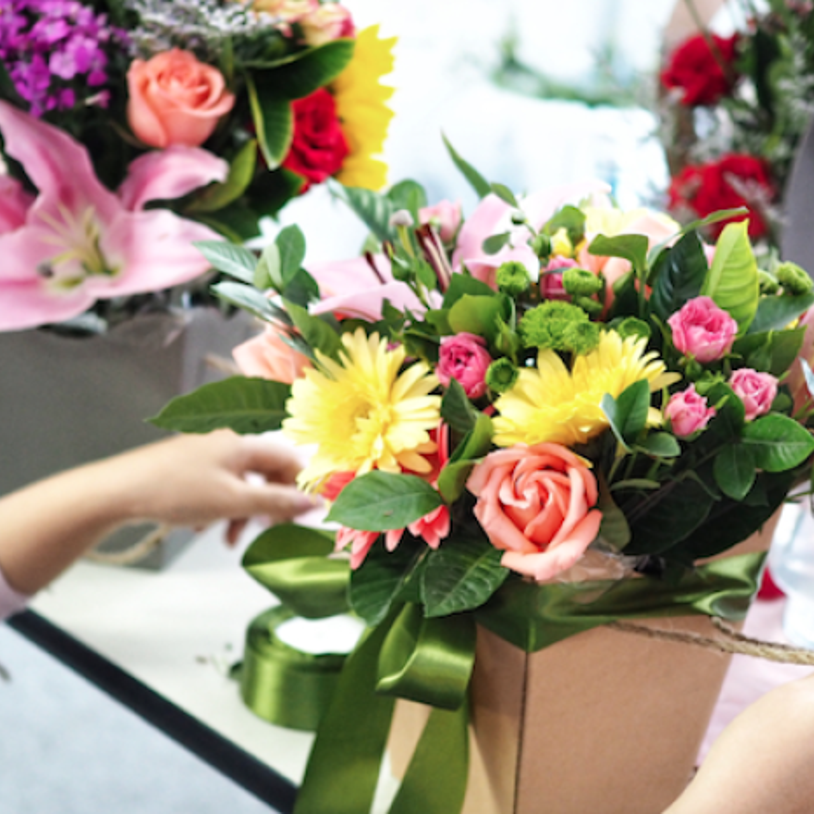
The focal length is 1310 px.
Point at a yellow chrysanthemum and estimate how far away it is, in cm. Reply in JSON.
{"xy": [575, 393], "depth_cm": 66.7}
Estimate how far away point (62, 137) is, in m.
0.98
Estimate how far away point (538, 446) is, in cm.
66.8
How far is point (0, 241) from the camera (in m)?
1.00
